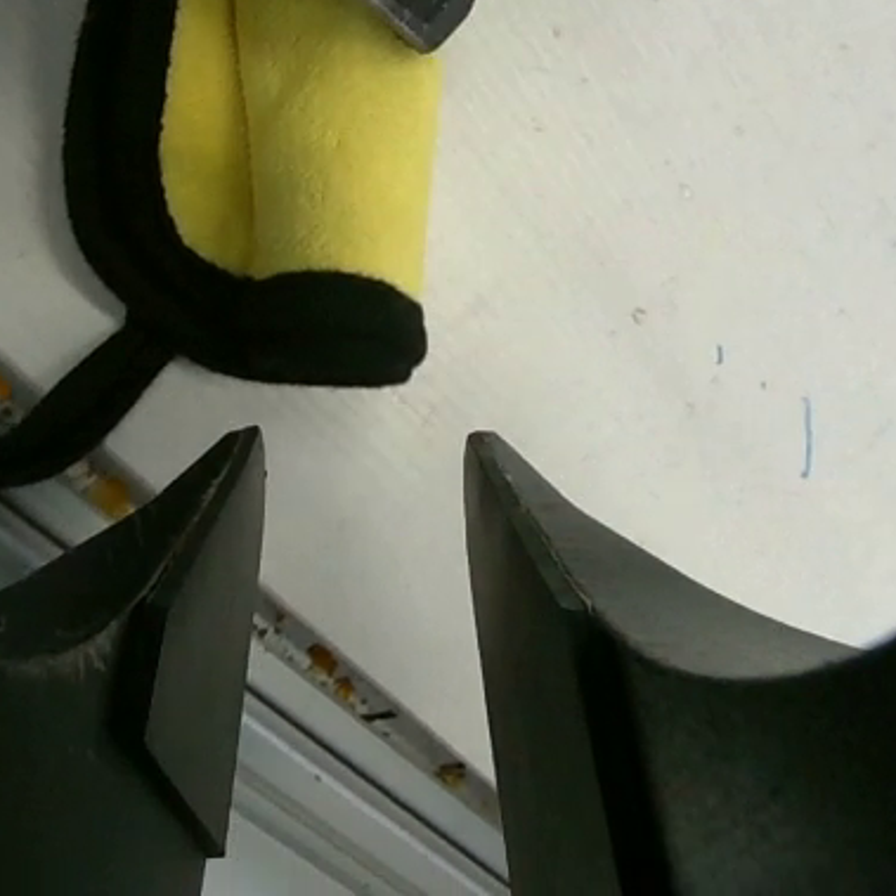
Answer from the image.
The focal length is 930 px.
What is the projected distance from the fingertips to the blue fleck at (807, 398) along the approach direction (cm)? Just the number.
8.0
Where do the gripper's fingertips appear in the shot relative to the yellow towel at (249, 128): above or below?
below
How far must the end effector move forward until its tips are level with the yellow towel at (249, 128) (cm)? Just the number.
6.3
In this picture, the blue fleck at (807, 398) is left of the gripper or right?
right
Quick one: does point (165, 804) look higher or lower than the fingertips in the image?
lower
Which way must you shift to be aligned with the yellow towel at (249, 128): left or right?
left
